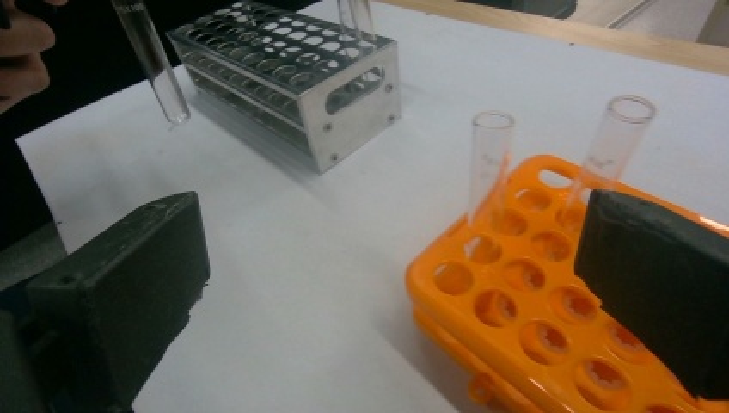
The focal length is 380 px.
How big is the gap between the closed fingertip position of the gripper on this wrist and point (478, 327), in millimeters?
72

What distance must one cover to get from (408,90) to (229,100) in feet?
0.61

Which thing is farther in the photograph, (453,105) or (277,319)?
(453,105)

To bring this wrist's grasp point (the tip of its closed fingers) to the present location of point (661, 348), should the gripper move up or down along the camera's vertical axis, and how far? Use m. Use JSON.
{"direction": "down", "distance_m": 0.019}

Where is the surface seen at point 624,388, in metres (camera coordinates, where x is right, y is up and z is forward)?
(0.094, -0.065, 0.133)

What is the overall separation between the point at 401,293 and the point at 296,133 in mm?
163

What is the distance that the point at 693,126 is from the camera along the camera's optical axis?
0.29 m

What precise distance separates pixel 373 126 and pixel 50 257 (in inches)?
55.22

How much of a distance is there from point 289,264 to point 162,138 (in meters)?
0.24

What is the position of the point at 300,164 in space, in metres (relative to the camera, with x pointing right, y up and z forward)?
(-0.056, 0.036, 0.326)

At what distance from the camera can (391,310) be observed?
22.0 centimetres

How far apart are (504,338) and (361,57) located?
0.739 ft

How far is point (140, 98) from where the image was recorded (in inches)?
18.09

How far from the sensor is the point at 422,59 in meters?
0.43

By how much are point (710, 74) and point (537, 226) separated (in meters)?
0.29

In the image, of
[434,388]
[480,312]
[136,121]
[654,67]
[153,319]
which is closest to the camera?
[153,319]

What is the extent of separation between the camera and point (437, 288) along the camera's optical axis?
0.562 feet

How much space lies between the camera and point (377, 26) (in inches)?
20.04

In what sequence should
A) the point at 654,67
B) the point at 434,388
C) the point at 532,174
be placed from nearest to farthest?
the point at 434,388 → the point at 532,174 → the point at 654,67

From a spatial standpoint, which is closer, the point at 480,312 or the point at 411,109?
the point at 480,312

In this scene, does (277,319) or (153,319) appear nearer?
(153,319)

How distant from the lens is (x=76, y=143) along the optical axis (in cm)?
40.7

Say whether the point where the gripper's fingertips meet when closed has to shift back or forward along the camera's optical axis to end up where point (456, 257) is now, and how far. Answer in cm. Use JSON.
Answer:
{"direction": "forward", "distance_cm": 6.7}

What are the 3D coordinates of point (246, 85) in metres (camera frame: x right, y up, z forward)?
(-0.104, 0.108, 0.332)

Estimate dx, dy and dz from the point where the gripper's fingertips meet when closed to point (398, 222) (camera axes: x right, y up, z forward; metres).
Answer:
(0.015, -0.005, 0.153)

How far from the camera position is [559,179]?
240 mm

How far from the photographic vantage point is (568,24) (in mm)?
479
